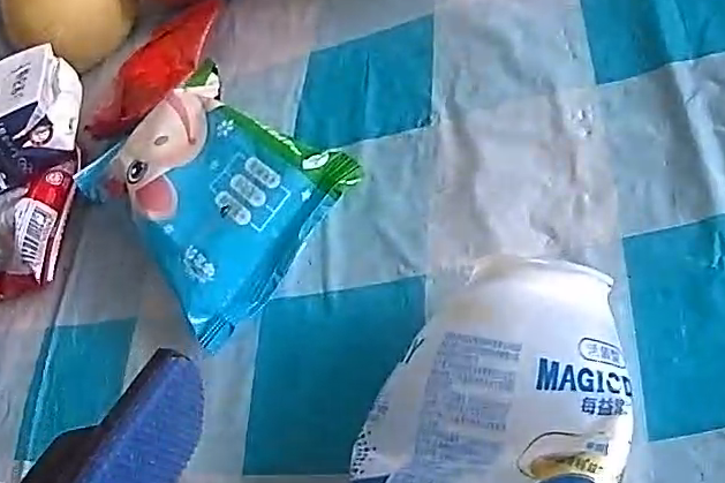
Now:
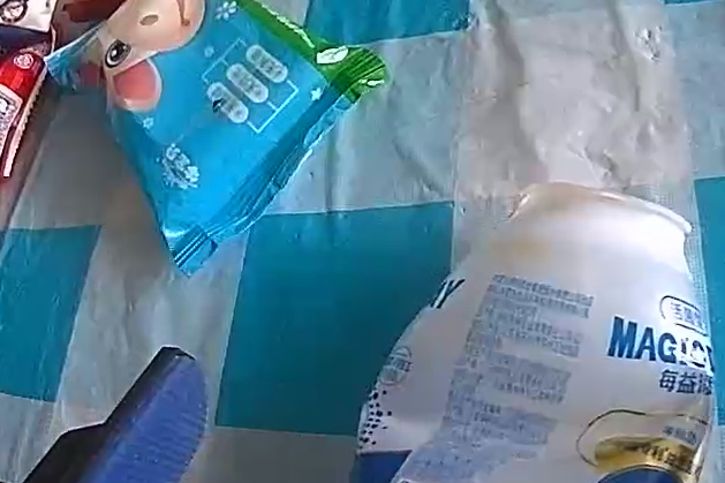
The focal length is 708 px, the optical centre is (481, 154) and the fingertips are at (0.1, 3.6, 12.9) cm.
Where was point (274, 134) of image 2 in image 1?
[274, 231]
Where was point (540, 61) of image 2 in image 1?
[491, 148]
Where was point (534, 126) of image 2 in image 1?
[487, 205]
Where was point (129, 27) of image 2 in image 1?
[145, 147]
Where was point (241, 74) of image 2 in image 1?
[242, 183]
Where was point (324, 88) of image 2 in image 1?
[311, 189]
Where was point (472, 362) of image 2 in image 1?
[432, 403]
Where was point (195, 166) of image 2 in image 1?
[211, 263]
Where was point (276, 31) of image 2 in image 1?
[268, 144]
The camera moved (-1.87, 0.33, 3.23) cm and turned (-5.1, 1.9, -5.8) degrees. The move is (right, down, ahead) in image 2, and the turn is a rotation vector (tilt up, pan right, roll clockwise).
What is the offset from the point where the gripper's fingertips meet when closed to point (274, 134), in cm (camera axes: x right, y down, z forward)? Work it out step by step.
In image 1: (274, 231)
Lens distortion: too large to triangulate
Depth ≈ 17.4 cm
Right of the camera = (x - centre x) × depth / focal length = (274 - 481) × 17.4 / 708 = -5.1 cm
Down from the camera = (y - centre y) × depth / focal length = (134 - 154) × 17.4 / 708 = -0.5 cm
Offset = (right, down, depth) - fingertips = (-5.1, -0.5, 17.4) - (0.1, 3.6, 12.9) = (-5.2, -4.1, 4.5) cm
Between the fingers? no
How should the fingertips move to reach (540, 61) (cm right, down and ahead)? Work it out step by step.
In image 1: (491, 148)
Lens distortion: small
Corrected for the turn = (491, 148) rotated by (5.1, -1.9, 5.8) degrees = (471, 85)
Shift in x = 471 - 540 = -69 px
Pixels from centre = 471 - 481 = -10 px
Depth = (focal length × move right - pixels from centre × move ahead) / shift = (708 × (-1.87) - (-10) × 3.23) / (-69) = (-1323.96 - (-32.3)) / (-69) = -1291.66 / (-69) = 18.7 cm
Right of the camera = (x - centre x) × depth / focal length = (540 - 481) × 18.7 / 708 = 1.6 cm
Down from the camera = (y - centre y) × depth / focal length = (61 - 154) × 18.7 / 708 = -2.5 cm
Offset = (right, down, depth) - fingertips = (1.6, -2.5, 18.7) - (0.1, 3.6, 12.9) = (1.5, -6.1, 5.8) cm
Between the fingers? no
